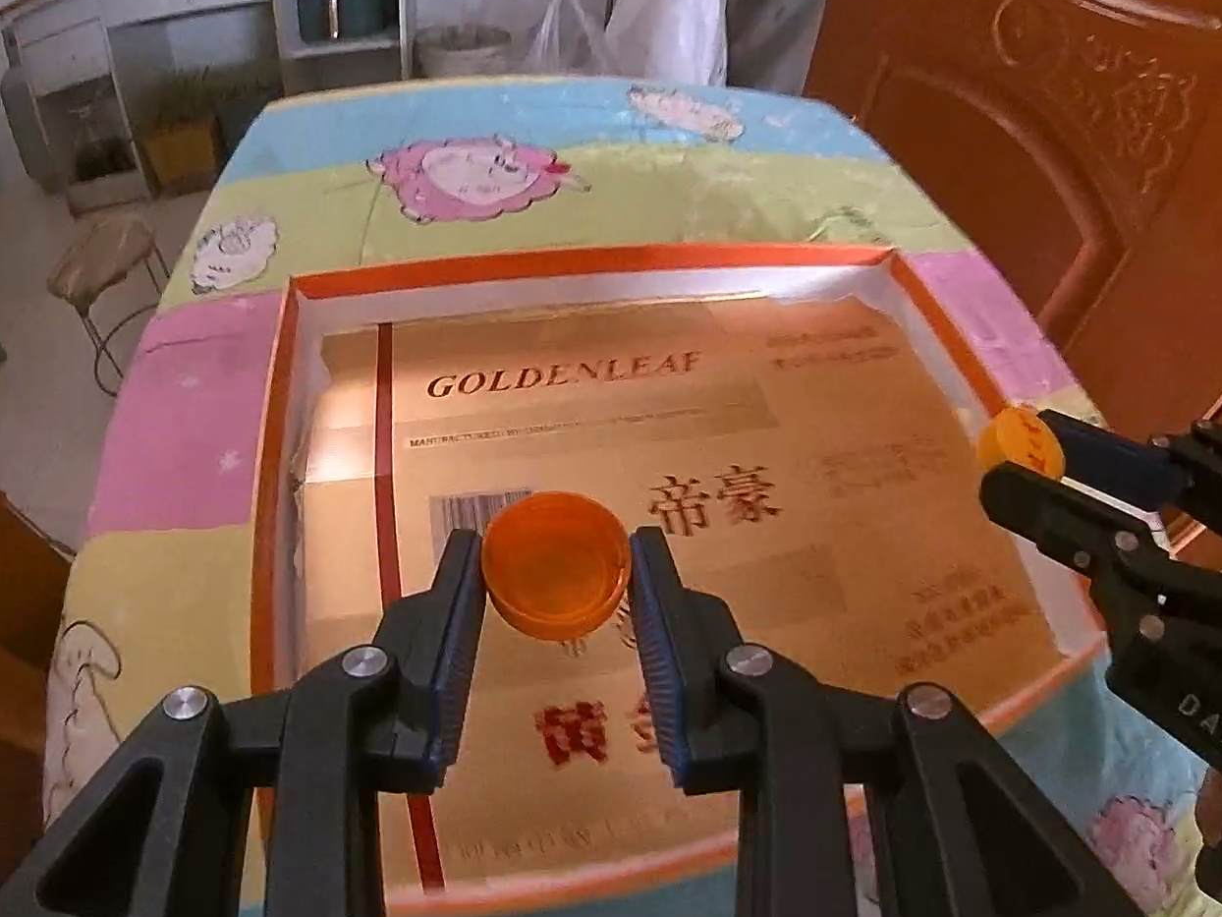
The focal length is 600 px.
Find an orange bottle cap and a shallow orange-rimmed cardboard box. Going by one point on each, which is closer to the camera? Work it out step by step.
Orange bottle cap: at (554, 564), depth ≈ 11.4 cm
Shallow orange-rimmed cardboard box: at (274, 430), depth ≈ 18.7 cm
Comparison: 11.4 < 18.7
Closer to the camera: orange bottle cap
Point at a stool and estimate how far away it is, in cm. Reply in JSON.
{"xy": [107, 263], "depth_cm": 85.1}
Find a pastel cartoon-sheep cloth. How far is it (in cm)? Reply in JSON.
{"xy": [466, 175], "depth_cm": 35.2}
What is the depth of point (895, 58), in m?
0.669
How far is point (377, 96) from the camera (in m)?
0.437
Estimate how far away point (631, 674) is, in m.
0.168
